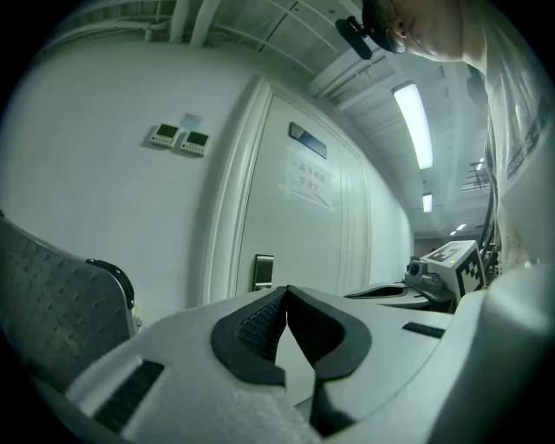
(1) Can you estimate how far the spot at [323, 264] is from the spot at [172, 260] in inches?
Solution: 26.4 in
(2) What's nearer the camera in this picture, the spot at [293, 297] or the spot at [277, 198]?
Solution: the spot at [293, 297]
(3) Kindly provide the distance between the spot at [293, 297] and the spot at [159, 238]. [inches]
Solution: 17.5 in
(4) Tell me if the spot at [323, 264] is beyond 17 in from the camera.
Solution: yes
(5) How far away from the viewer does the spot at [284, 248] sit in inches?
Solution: 21.7 in
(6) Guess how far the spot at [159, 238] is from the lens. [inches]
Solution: 12.5 in
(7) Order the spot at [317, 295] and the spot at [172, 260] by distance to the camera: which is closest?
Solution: the spot at [317, 295]
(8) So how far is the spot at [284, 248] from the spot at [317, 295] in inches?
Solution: 18.3 in
